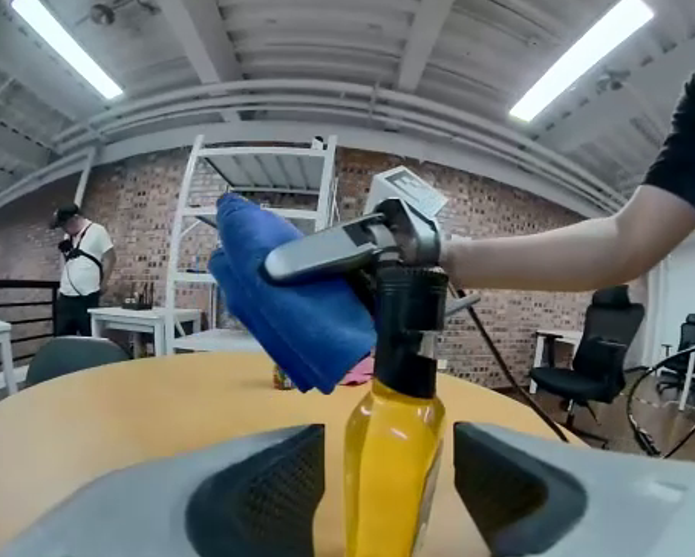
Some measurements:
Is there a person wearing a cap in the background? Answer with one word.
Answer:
Yes
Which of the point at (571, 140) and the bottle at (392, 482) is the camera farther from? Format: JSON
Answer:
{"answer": "point at (571, 140)"}
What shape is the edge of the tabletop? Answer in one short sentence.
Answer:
The tabletop has a rounded edge.
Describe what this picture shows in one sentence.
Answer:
A gripper's jaws are around a yellow bottle with a black top at a table, while an arm reaches in with another gripping device holding a folded blue cloth, in a room with brick walls.
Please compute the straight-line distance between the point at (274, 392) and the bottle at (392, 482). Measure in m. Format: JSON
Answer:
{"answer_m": 0.42}
